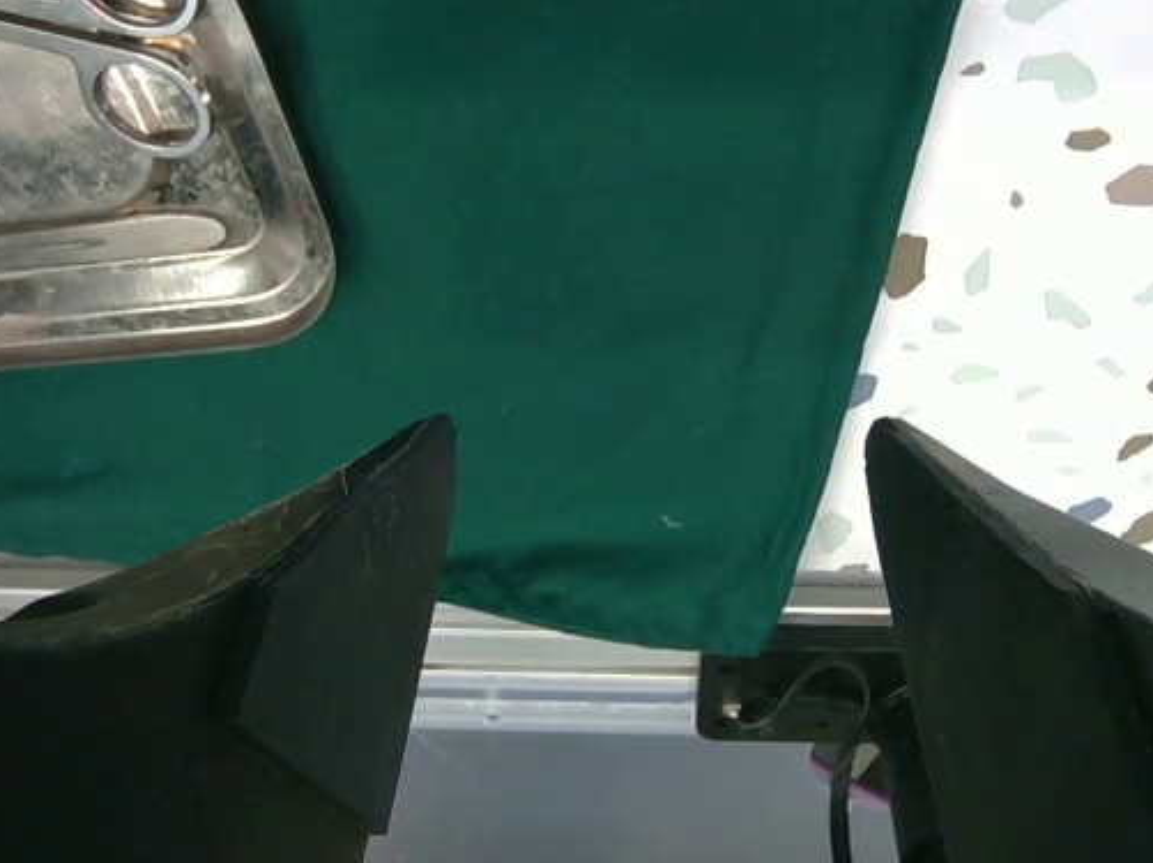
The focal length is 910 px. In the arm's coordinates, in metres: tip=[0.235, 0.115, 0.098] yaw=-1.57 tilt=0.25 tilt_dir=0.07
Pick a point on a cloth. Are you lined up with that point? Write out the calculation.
Cloth: at (599, 21)
Going straight down, the gripper lands at: (669, 184)
Error right in the image: about -0.015 m
Error up in the image: about 0.040 m
Image right, in the arm's axes = (cos(yaw), sin(yaw)) = (cos(-1.57), sin(-1.57)) = (0.001, -1.000)
Image up, in the arm's axes = (-sin(yaw), cos(yaw)) = (1.000, 0.001)
Move = error right * image right + error up * image up = -0.015 * (0.001, -1.000) + 0.040 * (1.000, 0.001) = (0.040, 0.015) m
New position = tip + move = (0.235, 0.115) + (0.040, 0.015) = (0.275, 0.130) m
Length of the move = sqrt(0.040^2 + 0.015^2) = 0.043 m
Lined up (within 0.02 m)? 0.043 >= 0.02, so no
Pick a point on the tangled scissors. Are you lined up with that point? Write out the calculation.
Tangled scissors: at (100, 35)
Going straight down, the gripper lands at: (669, 184)
Error right in the image: about -0.127 m
Error up in the image: about 0.037 m
Image right, in the arm's axes = (cos(yaw), sin(yaw)) = (cos(-1.57), sin(-1.57)) = (0.001, -1.000)
Image up, in the arm's axes = (-sin(yaw), cos(yaw)) = (1.000, 0.001)
Move = error right * image right + error up * image up = -0.127 * (0.001, -1.000) + 0.037 * (1.000, 0.001) = (0.037, 0.127) m
New position = tip + move = (0.235, 0.115) + (0.037, 0.127) = (0.272, 0.242) m
Length of the move = sqrt(0.037^2 + 0.127^2) = 0.132 m
Lined up (within 0.02 m)? 0.132 >= 0.02, so no
